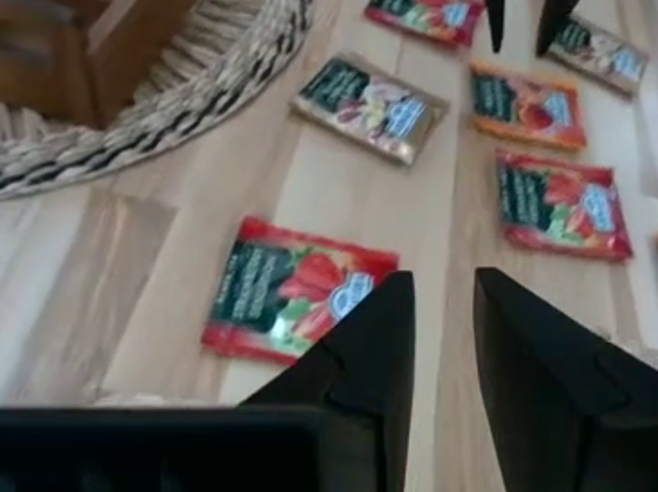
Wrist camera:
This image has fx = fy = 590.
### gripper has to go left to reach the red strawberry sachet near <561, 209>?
no

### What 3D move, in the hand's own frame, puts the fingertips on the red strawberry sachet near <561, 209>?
right by 3.2 inches, down by 2.5 inches, forward by 8.2 inches

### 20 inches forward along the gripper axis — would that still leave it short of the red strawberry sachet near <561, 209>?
no

